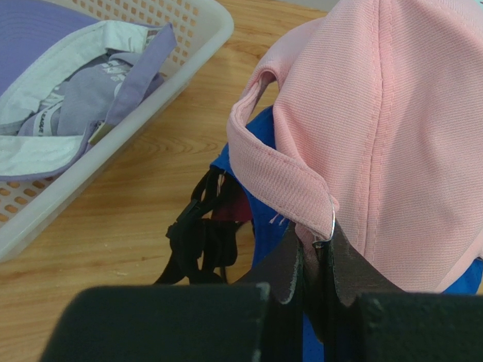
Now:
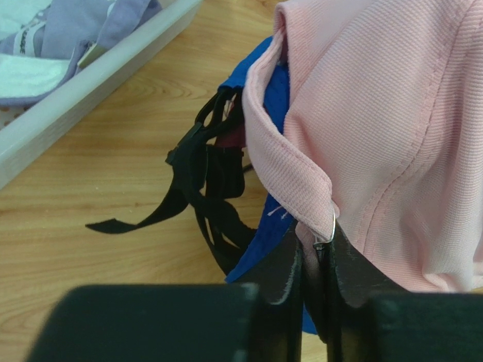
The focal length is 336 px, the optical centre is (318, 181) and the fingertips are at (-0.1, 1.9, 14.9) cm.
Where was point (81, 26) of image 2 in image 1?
[92, 104]
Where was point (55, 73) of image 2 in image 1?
[69, 148]
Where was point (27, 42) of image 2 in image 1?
[45, 123]
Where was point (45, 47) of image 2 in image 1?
[61, 125]
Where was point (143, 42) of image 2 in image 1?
[147, 114]
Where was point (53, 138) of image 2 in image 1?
[67, 203]
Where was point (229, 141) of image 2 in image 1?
[223, 214]
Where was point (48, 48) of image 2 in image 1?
[63, 126]
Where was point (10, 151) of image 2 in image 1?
[35, 223]
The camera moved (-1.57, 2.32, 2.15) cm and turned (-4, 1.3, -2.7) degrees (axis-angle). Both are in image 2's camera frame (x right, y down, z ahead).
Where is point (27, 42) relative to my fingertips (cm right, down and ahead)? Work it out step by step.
In image 1: (45, 123)
Lens distortion: small
Corrected for the turn = (45, 123) rotated by (4, -1.3, 2.7) degrees = (31, 84)
Shift in y = 84 - 42 = 42 px
Pixels from centre = 84 - 181 = -97 px
Depth = (focal length · move down - pixels from centre · move ahead) / shift = (336 · 2.32 - (-97) · 2.15) / 42 = (779.52 - (-208.55)) / 42 = 988.07 / 42 = 23.5 cm
Right of the camera ≈ -20.7 cm
Down from the camera ≈ -9.9 cm
Offset = (right, down, depth) - fingertips = (-20.7, -9.9, 23.5) - (-0.1, 1.9, 14.9) = (-20.6, -11.8, 8.6) cm
Between the fingers? no
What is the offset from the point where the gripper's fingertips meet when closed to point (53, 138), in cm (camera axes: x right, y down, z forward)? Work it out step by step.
In image 1: (67, 203)
Lens distortion: small
Corrected for the turn = (67, 203) rotated by (4, -1.3, 2.7) degrees = (55, 167)
Shift in y = 167 - 138 = 29 px
Pixels from centre = 167 - 181 = -14 px
Depth = (focal length · move down - pixels from centre · move ahead) / shift = (336 · 2.32 - (-14) · 2.15) / 29 = (779.52 - (-30.1)) / 29 = 809.62 / 29 = 27.9 cm
Right of the camera ≈ -22.3 cm
Down from the camera ≈ -3.6 cm
Offset = (right, down, depth) - fingertips = (-22.3, -3.6, 27.9) - (-0.1, 1.9, 14.9) = (-22.2, -5.5, 13.0) cm
Between the fingers? no
